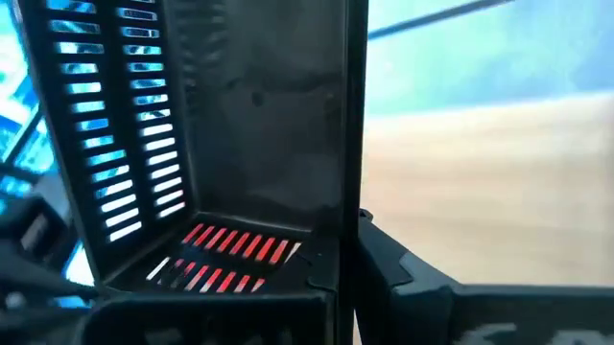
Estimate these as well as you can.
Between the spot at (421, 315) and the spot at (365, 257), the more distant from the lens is the spot at (365, 257).
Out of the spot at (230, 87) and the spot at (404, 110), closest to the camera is the spot at (230, 87).
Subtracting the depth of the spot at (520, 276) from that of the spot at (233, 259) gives -2.4 inches.
